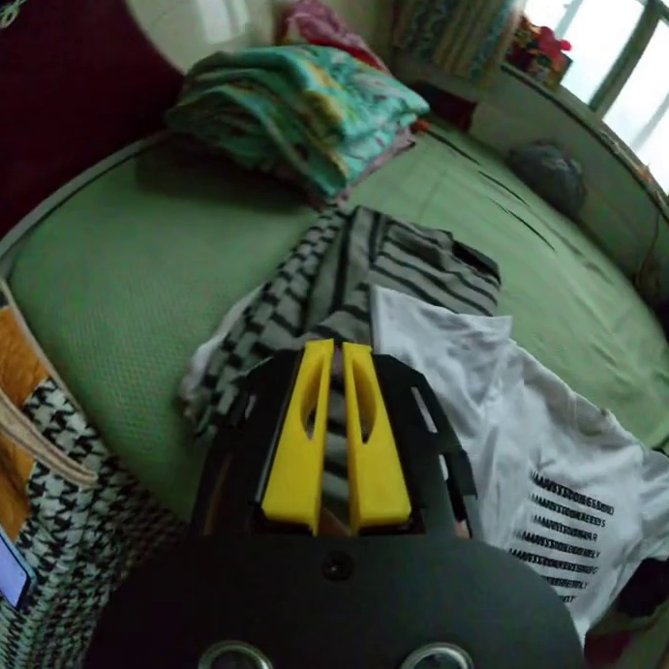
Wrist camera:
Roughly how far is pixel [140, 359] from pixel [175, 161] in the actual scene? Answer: 0.446 m.
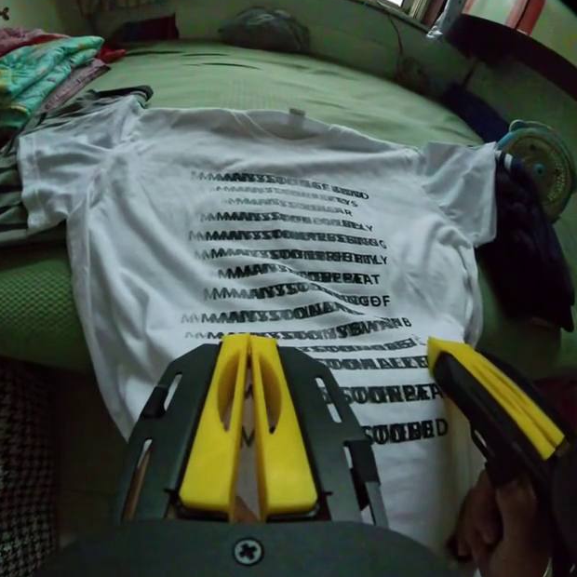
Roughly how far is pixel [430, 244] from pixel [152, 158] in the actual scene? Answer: 0.450 m.
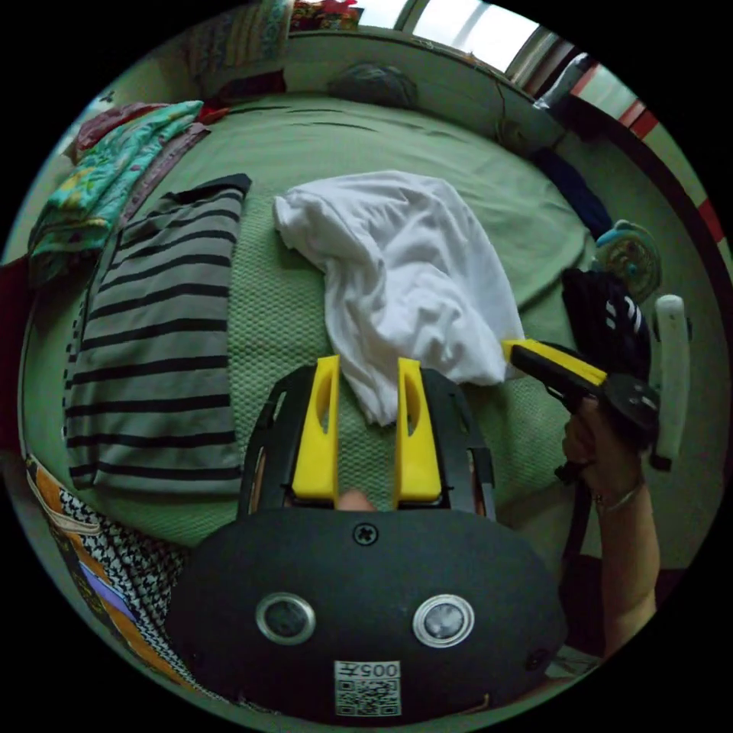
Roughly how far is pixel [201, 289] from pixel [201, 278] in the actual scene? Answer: 0.014 m.
